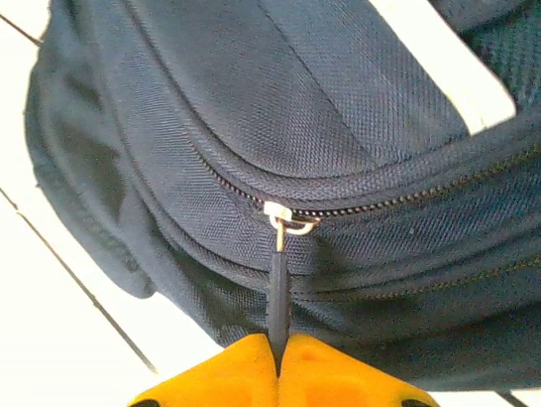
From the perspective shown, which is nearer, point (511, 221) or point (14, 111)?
point (511, 221)

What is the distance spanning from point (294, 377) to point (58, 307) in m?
0.214

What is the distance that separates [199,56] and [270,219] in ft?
0.169

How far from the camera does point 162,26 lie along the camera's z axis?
12.0 cm

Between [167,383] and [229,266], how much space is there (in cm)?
5.3

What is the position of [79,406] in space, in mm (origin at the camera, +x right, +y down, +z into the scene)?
(-105, 111, 210)

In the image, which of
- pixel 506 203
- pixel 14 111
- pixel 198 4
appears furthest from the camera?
pixel 14 111

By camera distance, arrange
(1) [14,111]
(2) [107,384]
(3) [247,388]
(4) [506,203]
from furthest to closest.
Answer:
1. (1) [14,111]
2. (2) [107,384]
3. (4) [506,203]
4. (3) [247,388]

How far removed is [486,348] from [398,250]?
44 mm

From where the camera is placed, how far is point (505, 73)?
84 mm

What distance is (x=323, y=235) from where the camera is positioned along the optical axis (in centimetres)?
10.2

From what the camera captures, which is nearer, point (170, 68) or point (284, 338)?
point (284, 338)

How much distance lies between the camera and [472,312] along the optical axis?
0.109 metres

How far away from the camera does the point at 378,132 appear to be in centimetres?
9.1

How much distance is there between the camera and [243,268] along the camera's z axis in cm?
11.6

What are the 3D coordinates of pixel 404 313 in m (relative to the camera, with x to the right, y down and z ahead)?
(0.039, 0.032, 0.113)

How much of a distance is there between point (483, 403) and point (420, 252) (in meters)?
0.094

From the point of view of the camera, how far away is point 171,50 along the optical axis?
0.117 metres

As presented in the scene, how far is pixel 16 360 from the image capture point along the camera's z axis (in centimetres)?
23.3

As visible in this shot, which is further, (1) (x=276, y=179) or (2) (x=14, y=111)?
(2) (x=14, y=111)

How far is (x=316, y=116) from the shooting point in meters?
0.097

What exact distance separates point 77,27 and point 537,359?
0.698 feet

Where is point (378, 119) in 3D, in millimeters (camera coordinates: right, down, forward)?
(25, -19, 92)
